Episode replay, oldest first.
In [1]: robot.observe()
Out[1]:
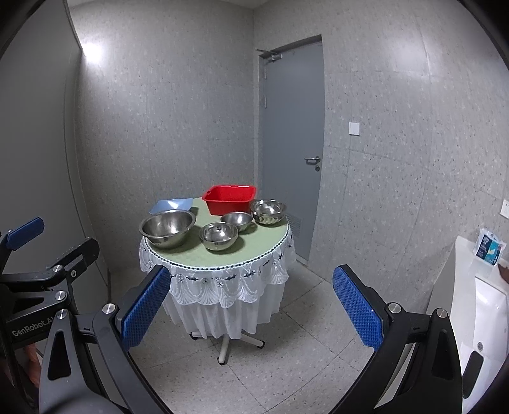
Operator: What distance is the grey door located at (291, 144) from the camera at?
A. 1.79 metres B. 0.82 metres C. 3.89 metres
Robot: A
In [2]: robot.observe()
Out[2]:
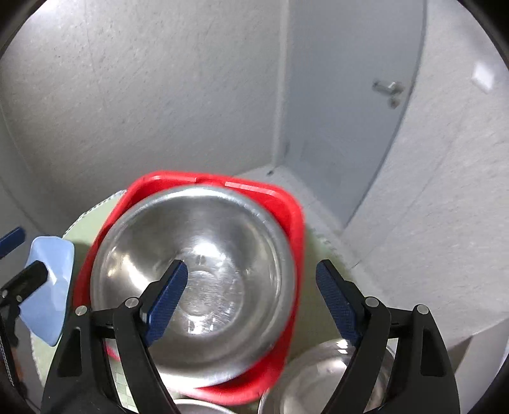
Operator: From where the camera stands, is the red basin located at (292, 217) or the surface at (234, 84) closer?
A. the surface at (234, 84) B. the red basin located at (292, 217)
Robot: B
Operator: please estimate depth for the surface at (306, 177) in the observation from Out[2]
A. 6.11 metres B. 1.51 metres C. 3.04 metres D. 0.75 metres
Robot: B
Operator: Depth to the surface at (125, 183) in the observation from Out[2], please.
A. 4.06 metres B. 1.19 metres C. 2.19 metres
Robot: B
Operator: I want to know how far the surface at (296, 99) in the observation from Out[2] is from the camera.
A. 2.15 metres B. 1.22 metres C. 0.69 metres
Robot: B
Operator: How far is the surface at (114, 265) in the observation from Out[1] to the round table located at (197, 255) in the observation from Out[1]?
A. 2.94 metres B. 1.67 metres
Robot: B
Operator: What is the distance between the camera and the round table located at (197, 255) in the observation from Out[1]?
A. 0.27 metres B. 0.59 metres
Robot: B
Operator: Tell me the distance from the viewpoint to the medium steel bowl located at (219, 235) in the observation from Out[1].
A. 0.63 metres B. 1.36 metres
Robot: A
